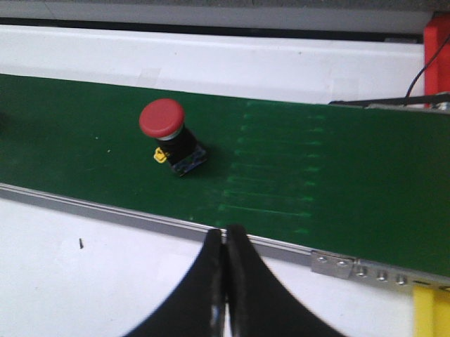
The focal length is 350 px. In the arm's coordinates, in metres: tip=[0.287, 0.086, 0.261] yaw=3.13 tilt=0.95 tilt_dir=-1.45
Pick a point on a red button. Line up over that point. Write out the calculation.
Red button: at (162, 117)
Going straight down, the gripper lands at: (277, 327)
Offset right in the image ≈ -0.071 m
Offset up in the image ≈ 0.146 m
Image right, in the arm's axes = (cos(yaw), sin(yaw)) = (cos(3.13), sin(3.13)) = (-1.000, 0.012)
Image up, in the arm's axes = (-sin(yaw), cos(yaw)) = (-0.012, -1.000)
Move = offset right * image right + offset up * image up = -0.071 * (-1.000, 0.012) + 0.146 * (-0.012, -1.000) = (0.069, -0.147) m
Goal = tip + move = (0.287, 0.086) + (0.069, -0.147) = (0.356, -0.061) m
Length of the move = sqrt(0.069^2 + (-0.147)^2) = 0.162 m
Lined up already (within 0.02 m)? 0.162 >= 0.02, so no
